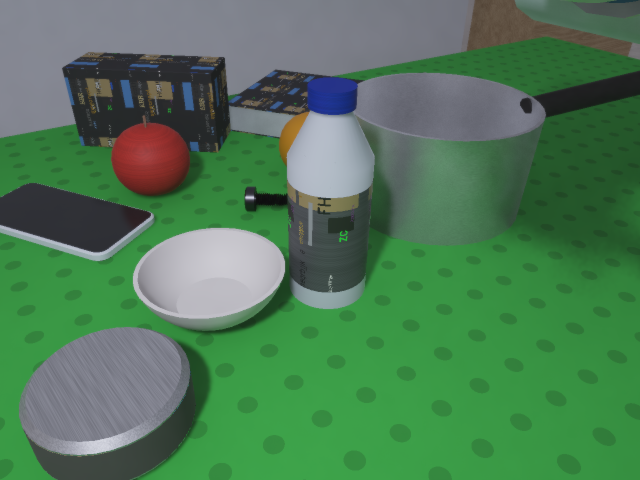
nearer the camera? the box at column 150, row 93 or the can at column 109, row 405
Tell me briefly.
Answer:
the can
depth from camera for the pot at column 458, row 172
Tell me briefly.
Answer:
About 409 mm from the camera.
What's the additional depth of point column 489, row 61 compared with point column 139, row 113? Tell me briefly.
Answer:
by 341 mm
